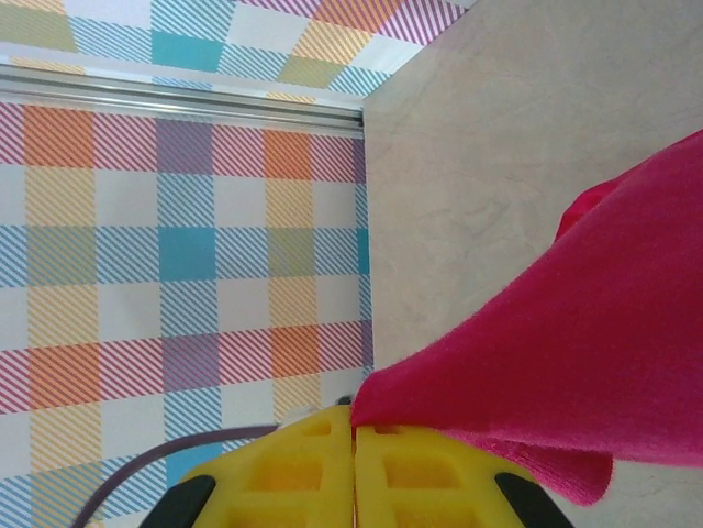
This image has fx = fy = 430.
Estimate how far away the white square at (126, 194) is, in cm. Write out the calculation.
Real size ≈ 8.5 cm
Opposite edges: (126, 171), (126, 226)
Apparent size = 226 - 171 = 55 px
Distance from the camera = focal length · real size / apparent size = 430 · 8.5 / 55 = 66.5 cm
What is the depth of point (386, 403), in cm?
8.3
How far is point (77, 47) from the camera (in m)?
0.55
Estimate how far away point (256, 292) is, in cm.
74.0
